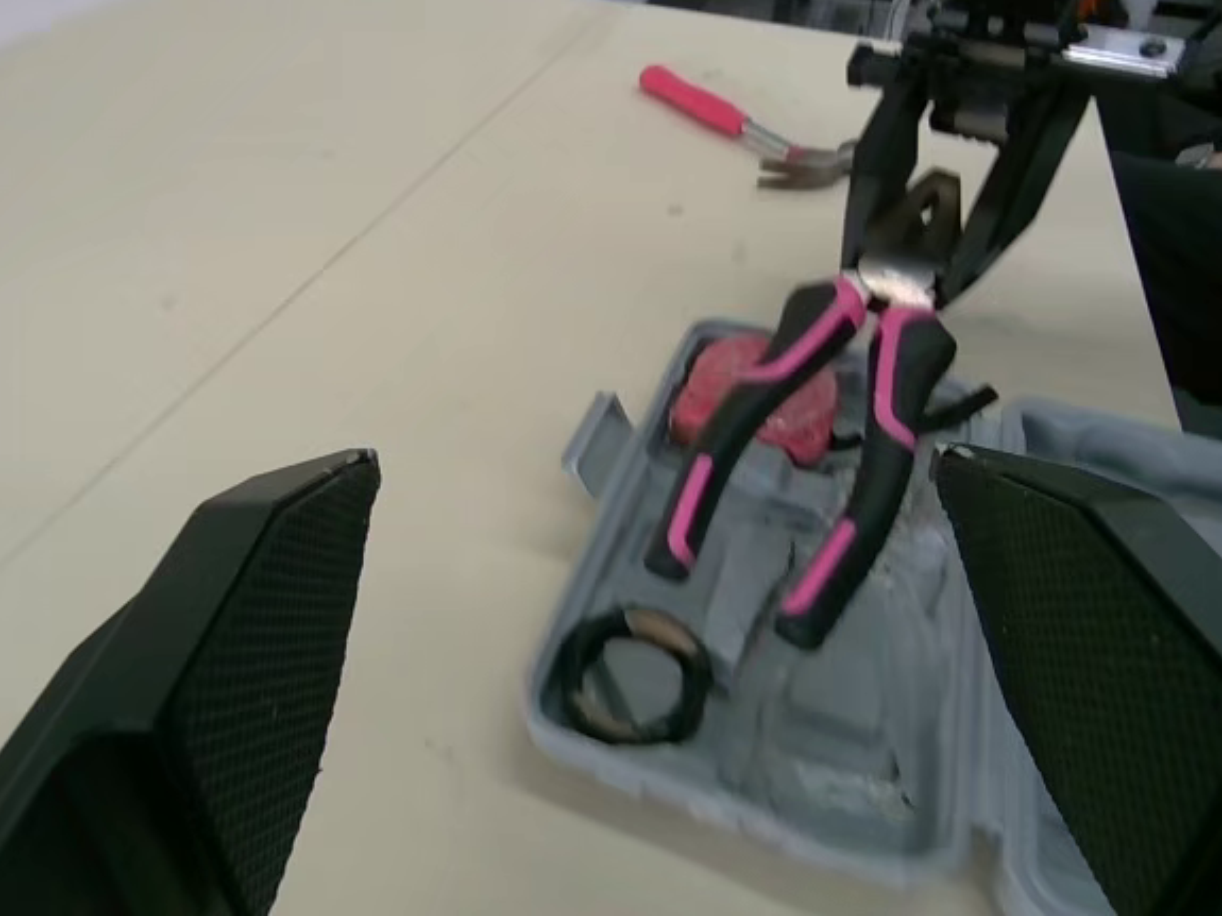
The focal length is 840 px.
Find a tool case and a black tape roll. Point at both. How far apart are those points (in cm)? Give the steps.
Tool case: at (861, 755), depth ≈ 23.6 cm
Black tape roll: at (649, 628), depth ≈ 25.1 cm
Offset in the image plane ≈ 6.7 cm
Depth offset = 25.1 - 23.6 = 1.5 cm
Distance = √(offset in the image plane² + depth offset²) = √(6.7² + 1.5²) = 6.9 cm
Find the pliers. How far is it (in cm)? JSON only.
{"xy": [823, 315], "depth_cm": 26.8}
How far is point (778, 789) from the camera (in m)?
0.229
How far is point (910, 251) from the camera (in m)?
0.261
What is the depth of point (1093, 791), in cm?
7.2
